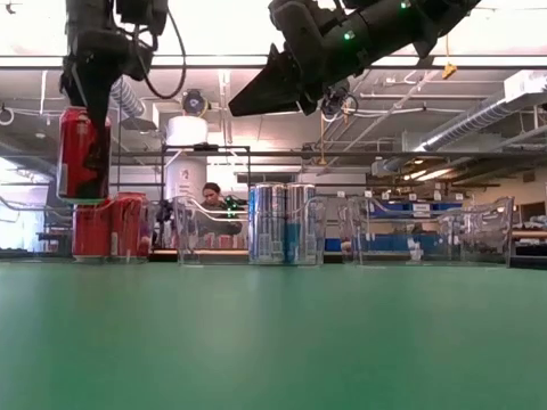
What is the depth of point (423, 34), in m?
0.364
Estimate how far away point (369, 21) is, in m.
0.360
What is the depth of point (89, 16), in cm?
47.4
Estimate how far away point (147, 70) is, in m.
0.518
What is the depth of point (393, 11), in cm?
35.5
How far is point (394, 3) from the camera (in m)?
0.356
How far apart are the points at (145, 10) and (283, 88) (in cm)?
26.1
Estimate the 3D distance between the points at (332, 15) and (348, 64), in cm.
5.1
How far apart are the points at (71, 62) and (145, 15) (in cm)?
12.0
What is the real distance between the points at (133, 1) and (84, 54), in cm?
10.1
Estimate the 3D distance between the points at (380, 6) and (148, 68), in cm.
30.5
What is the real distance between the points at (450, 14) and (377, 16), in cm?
7.8
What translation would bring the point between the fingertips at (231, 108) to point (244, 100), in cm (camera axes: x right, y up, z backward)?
1.3, 0.4, 1.7
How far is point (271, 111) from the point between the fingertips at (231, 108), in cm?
4.6
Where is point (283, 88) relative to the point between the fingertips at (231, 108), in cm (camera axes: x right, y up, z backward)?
5.2, 1.1, 3.8
